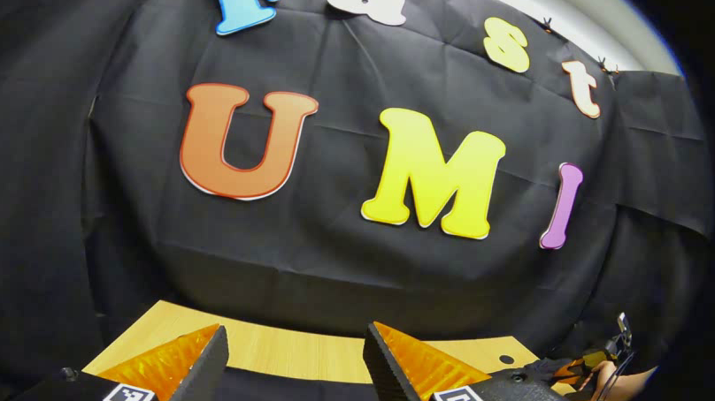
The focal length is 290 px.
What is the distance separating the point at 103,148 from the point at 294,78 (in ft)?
1.732

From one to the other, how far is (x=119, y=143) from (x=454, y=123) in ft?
2.768

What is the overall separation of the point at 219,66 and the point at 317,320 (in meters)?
0.780

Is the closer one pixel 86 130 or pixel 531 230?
pixel 86 130

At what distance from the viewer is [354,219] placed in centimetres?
64.0

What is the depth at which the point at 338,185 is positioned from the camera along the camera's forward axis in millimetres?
637

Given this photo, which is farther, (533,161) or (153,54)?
(533,161)

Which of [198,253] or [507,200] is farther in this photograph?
[507,200]

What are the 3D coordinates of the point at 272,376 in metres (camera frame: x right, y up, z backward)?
(-0.146, -0.380, -0.421)

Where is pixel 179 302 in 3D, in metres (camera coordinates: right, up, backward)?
(-0.476, -0.318, -0.612)

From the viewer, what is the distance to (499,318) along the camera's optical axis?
0.768m

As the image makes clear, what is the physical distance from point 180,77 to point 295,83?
11.95 inches

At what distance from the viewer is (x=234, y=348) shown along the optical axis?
19.11 inches

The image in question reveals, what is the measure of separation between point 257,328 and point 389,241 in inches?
15.82

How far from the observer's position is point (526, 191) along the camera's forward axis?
2.412 feet

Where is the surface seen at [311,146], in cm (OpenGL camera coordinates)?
(-10.3, 14.2, -62.9)

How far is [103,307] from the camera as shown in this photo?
1.685 feet

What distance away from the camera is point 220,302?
2.005 feet

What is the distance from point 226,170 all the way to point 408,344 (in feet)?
1.956

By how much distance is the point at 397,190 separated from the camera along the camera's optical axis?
656 millimetres

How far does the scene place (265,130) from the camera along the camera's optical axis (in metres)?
0.608
